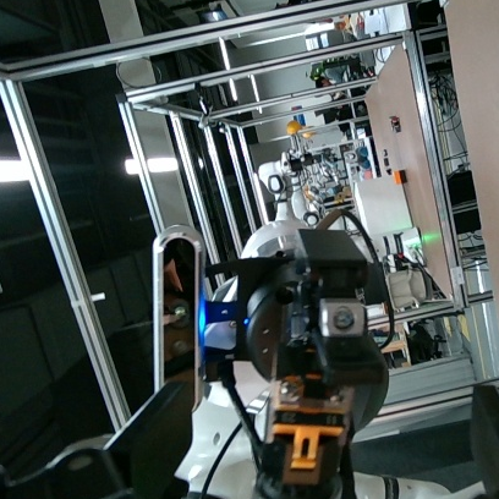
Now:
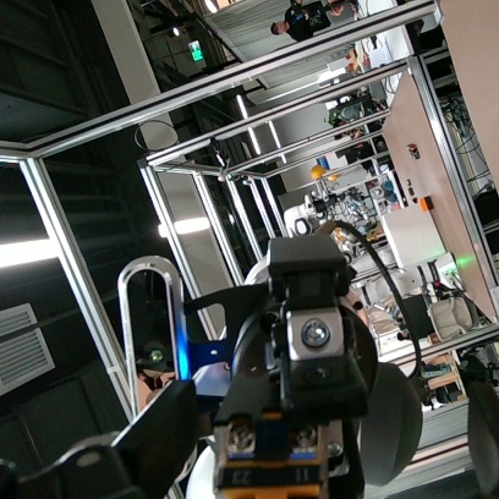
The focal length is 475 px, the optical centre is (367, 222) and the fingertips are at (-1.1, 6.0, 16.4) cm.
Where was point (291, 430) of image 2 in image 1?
[327, 388]
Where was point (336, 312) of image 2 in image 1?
[359, 303]
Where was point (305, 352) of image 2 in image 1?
[334, 331]
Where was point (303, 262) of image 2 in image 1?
[336, 261]
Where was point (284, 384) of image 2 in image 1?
[323, 355]
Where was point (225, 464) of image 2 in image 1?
[278, 407]
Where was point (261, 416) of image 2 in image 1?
[304, 376]
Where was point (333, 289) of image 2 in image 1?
[355, 283]
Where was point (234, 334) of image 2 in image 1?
[244, 298]
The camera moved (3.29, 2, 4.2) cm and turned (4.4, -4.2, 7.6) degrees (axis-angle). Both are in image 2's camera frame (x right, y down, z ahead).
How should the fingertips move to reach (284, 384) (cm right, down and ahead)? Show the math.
Match in image 1: (323, 355)
Lens distortion: small
Without the rotation = (323, 355) rotated by (-4.4, 4.2, -7.6) degrees = (378, 397)
Parallax in x = 378 - 284 = 94 px
Pixels from centre = 378 - 367 = 11 px
Depth = (focal length * move right - pixels from centre * move ahead) / parallax = (475 * 3.29 - 11 * 4.2) / 94 = (1562.75 - 46.2) / 94 = 1516.55 / 94 = 16.1 cm
Right of the camera = (x - centre x) * depth / focal length = (284 - 367) * 16.1 / 475 = -2.8 cm
Down from the camera = (y - centre y) * depth / focal length = (384 - 222) * 16.1 / 475 = 5.5 cm
Offset = (right, down, depth) - fingertips = (-2.8, 5.5, 16.1) - (-1.1, 6.0, 16.4) = (-1.7, -0.5, -0.3) cm
Between the fingers? yes
